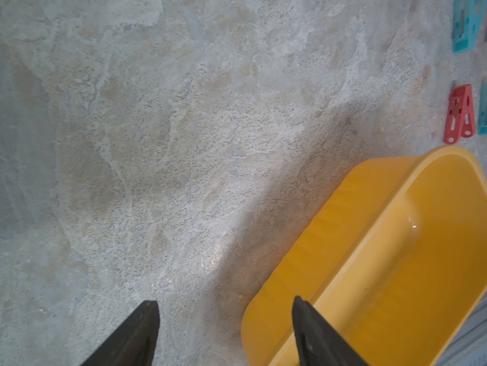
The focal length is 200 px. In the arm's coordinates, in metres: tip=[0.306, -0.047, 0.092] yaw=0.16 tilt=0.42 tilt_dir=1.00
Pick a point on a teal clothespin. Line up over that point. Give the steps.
Teal clothespin: pixel (467, 18)
Where the gripper would land: (200, 238)
Error right in the picture ≈ 0.267 m
Error up in the picture ≈ 0.189 m
Picture right, in the arm's axes = (cos(yaw), sin(yaw)) = (cos(0.16), sin(0.16)) = (0.987, 0.159)
Picture up, in the arm's axes = (-sin(yaw), cos(yaw)) = (-0.159, 0.987)
Move = error right × picture right + error up × picture up = 0.267 × (0.987, 0.159) + 0.189 × (-0.159, 0.987) = (0.233, 0.229) m
Target = tip + move = (0.306, -0.047) + (0.233, 0.229) = (0.539, 0.182) m
Length of the move = √(0.233² + 0.229²) = 0.327 m
Already lined up (within 0.02 m)? 0.327 ≥ 0.02, so no
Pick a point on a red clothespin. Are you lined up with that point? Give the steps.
Red clothespin: pixel (461, 126)
Where the gripper would land: (200, 238)
Error right in the picture ≈ 0.281 m
Error up in the picture ≈ 0.092 m
Picture right, in the arm's axes = (cos(yaw), sin(yaw)) = (cos(0.16), sin(0.16)) = (0.987, 0.159)
Picture up, in the arm's axes = (-sin(yaw), cos(yaw)) = (-0.159, 0.987)
Move = error right × picture right + error up × picture up = 0.281 × (0.987, 0.159) + 0.092 × (-0.159, 0.987) = (0.263, 0.135) m
Target = tip + move = (0.306, -0.047) + (0.263, 0.135) = (0.569, 0.088) m
Length of the move = √(0.263² + 0.135²) = 0.296 m
Lined up (within 0.02 m)? 0.296 ≥ 0.02, so no
